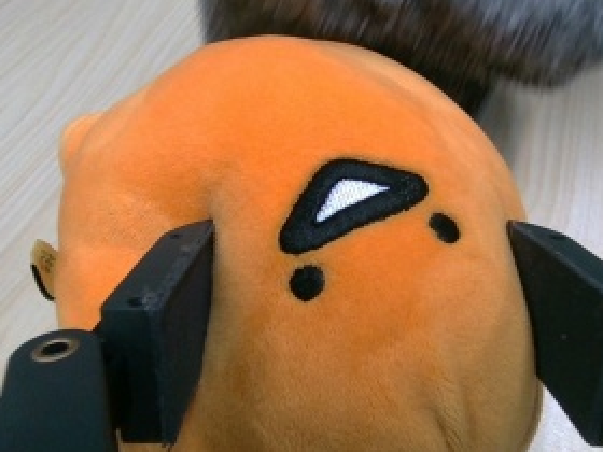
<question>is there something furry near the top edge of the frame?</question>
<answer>Yes, there's a dark greyish-brown furry thing at the top.</answer>
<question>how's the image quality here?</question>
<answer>a bit soft and low-res, evenly lit</answer>
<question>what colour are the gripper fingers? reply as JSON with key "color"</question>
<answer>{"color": "black"}</answer>
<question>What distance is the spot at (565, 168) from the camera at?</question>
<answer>199 millimeters</answer>
